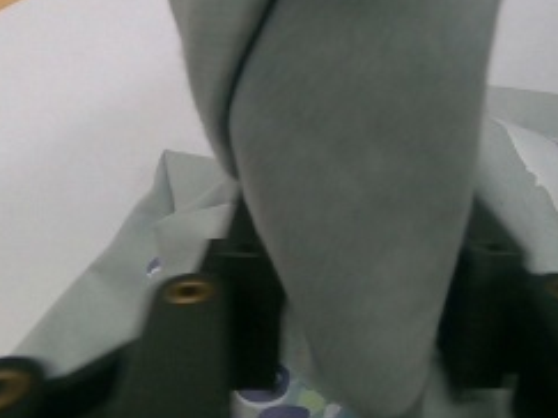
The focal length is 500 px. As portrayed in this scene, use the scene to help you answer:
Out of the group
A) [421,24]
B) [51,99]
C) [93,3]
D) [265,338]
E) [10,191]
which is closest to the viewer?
[421,24]

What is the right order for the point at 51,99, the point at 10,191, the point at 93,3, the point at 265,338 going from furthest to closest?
1. the point at 93,3
2. the point at 51,99
3. the point at 10,191
4. the point at 265,338

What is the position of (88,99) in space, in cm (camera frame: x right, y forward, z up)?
(-10.8, 28.3, 6.2)

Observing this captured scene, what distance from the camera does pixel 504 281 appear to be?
0.075 metres

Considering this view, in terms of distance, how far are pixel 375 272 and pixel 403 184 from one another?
1.5cm

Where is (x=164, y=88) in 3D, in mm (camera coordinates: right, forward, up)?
(-65, 284, 69)

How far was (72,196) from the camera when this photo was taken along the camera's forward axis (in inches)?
10.13

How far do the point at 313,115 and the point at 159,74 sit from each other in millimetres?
239

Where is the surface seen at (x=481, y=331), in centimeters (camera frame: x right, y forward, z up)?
(3.2, 7.9, -1.9)

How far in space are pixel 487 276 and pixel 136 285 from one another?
0.620 feet

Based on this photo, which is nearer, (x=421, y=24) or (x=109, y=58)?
(x=421, y=24)

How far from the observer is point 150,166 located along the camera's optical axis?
0.263 meters

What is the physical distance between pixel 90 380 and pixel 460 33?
66 millimetres

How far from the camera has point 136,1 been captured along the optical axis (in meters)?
0.316

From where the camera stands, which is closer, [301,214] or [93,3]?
[301,214]

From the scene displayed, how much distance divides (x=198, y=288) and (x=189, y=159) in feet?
0.648

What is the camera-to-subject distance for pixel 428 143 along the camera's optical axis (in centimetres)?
7.1

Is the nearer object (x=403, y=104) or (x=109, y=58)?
(x=403, y=104)

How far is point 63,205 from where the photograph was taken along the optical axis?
255 mm

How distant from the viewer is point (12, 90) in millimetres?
288

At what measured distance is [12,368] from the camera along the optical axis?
0.063m

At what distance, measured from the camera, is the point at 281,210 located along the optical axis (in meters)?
0.077

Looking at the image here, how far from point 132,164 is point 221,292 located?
8.16 inches
